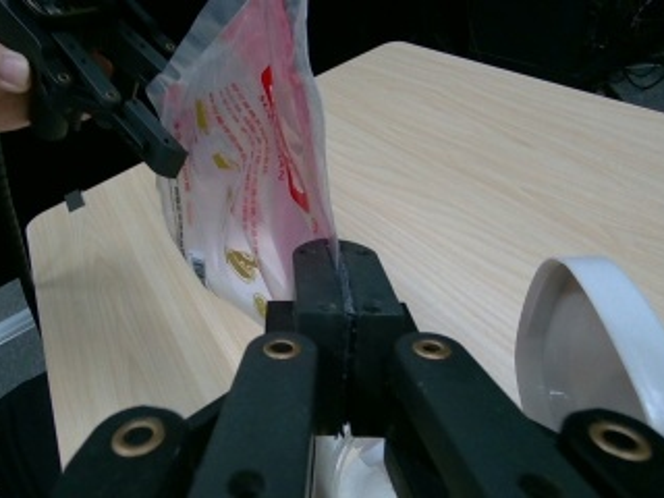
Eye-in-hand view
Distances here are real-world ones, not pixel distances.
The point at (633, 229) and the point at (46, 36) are 40.8 cm apart.
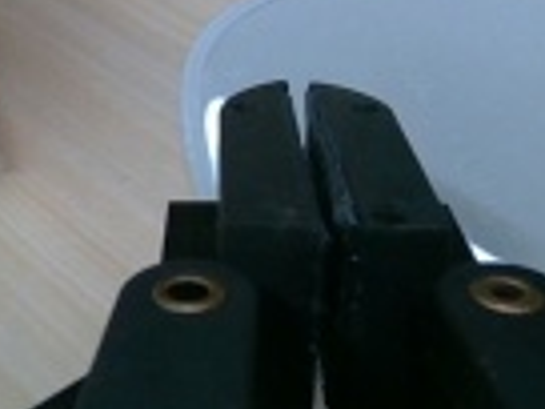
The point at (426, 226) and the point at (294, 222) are 1.2 cm apart.
